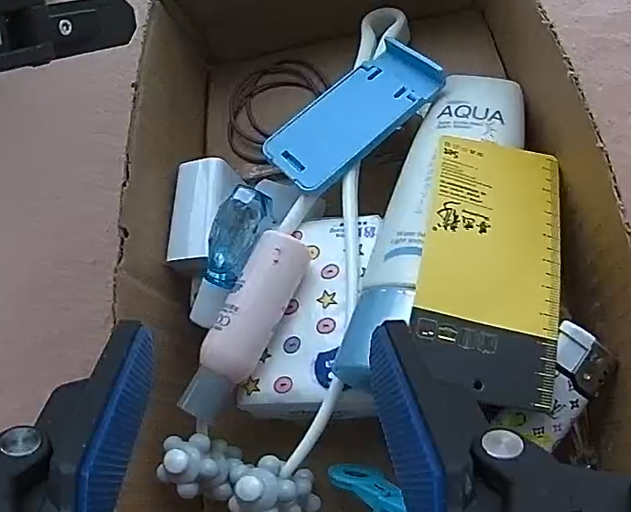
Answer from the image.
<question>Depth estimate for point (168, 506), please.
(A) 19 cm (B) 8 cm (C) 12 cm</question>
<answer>(A) 19 cm</answer>
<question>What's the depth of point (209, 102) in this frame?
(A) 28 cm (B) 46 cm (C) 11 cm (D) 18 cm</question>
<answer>(A) 28 cm</answer>
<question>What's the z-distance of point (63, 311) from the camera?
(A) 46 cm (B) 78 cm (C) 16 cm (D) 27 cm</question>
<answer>(D) 27 cm</answer>
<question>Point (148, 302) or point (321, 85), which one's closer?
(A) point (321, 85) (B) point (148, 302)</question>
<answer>(B) point (148, 302)</answer>
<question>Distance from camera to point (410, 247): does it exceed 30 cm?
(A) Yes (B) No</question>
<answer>(B) No</answer>
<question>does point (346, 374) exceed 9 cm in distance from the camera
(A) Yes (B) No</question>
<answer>(A) Yes</answer>
